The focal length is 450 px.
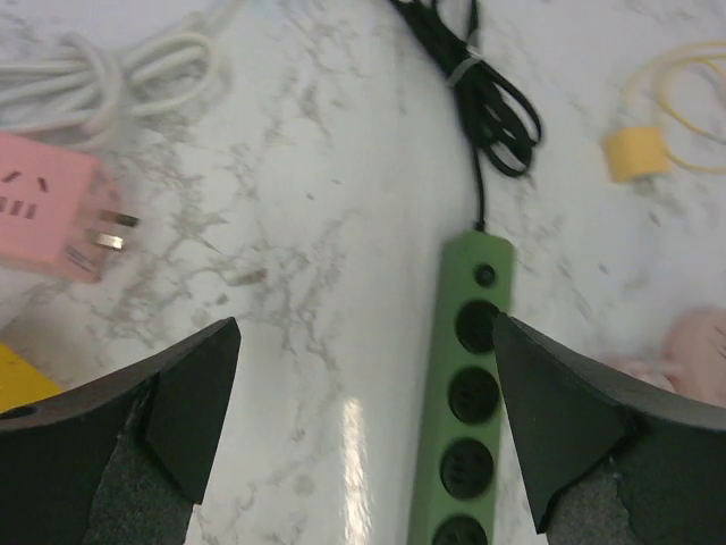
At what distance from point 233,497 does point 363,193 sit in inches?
8.48

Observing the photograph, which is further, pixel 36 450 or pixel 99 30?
pixel 99 30

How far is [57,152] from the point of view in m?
0.214

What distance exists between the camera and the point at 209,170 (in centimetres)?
29.7

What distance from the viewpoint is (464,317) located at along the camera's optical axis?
0.294m

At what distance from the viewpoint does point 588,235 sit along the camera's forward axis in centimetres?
37.3

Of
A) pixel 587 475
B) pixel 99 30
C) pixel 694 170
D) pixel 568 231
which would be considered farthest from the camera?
pixel 694 170

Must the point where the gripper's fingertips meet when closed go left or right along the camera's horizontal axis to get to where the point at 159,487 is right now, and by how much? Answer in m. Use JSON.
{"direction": "left", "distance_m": 0.043}

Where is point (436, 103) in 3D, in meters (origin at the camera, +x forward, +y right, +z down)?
(0.357, 0.054, -0.137)

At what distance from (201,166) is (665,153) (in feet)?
1.355

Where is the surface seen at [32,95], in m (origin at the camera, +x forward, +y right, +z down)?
(0.274, -0.210, -0.111)

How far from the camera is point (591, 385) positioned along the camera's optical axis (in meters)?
0.088

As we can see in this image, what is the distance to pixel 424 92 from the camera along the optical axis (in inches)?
14.01

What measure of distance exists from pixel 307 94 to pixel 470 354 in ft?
0.718

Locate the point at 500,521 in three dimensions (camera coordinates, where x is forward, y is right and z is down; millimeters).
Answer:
(305, 91, 171)

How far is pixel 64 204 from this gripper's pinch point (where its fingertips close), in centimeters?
16.5

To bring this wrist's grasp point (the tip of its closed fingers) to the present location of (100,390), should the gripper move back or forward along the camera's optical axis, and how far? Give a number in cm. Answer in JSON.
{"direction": "back", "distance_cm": 6.2}

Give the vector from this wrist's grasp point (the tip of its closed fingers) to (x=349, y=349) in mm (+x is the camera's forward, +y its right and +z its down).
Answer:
(150, -12, 32)

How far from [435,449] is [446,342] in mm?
67

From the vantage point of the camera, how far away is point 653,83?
0.432 m

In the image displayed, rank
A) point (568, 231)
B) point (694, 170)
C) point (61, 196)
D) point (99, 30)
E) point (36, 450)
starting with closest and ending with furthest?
point (36, 450) < point (61, 196) < point (99, 30) < point (568, 231) < point (694, 170)

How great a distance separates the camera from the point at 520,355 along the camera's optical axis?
0.124m

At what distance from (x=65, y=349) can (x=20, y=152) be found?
0.111 meters

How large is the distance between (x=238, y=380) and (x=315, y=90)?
8.43 inches

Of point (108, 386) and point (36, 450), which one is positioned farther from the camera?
point (108, 386)

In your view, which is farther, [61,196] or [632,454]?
[61,196]

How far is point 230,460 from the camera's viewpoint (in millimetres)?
267
